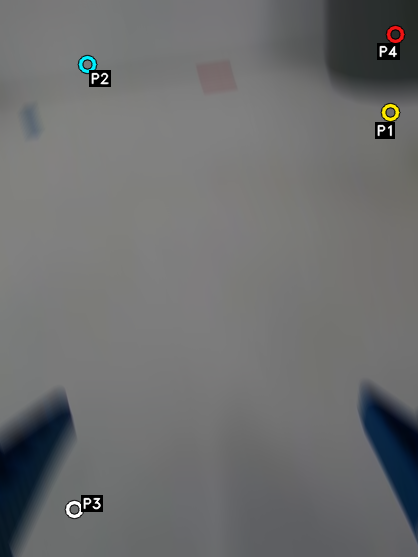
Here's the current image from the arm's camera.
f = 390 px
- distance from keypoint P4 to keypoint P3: 47.3 cm
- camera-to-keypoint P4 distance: 38.9 cm
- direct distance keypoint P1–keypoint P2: 40.5 cm
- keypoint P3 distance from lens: 17.0 cm
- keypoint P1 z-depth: 39.6 cm
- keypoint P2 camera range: 55.5 cm
